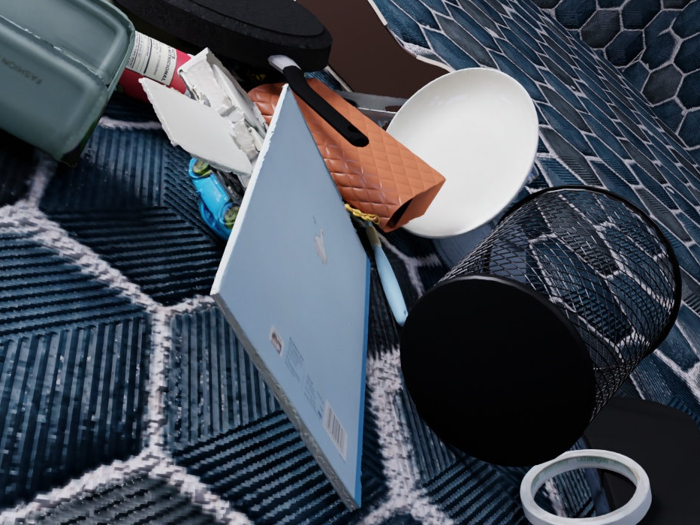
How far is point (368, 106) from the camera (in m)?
0.763
